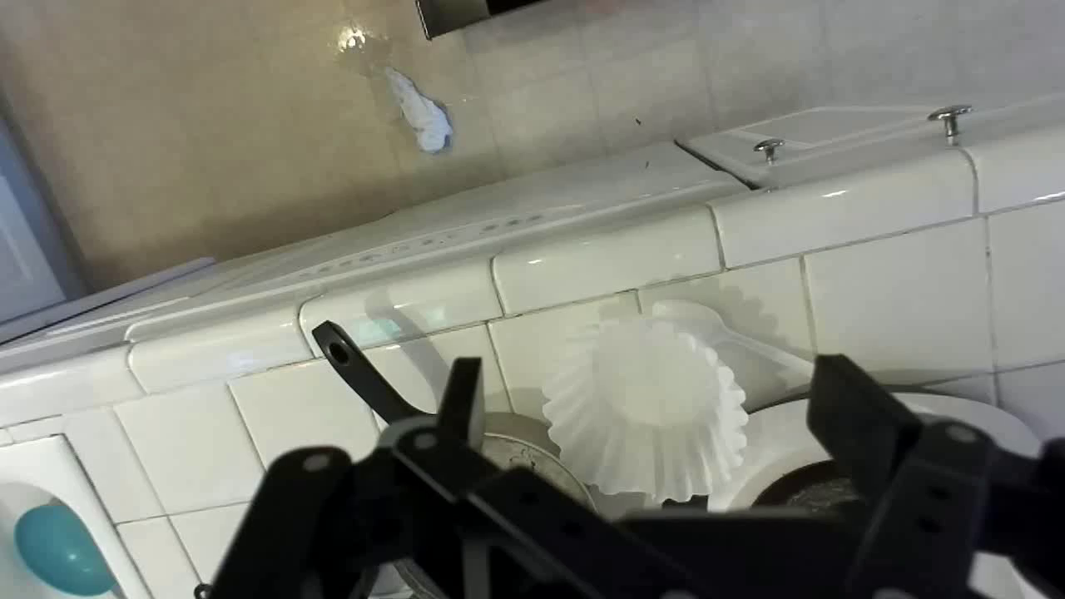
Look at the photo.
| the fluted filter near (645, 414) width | 12.6 centimeters. |
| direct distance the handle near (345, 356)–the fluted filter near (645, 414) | 21.9 centimeters. |
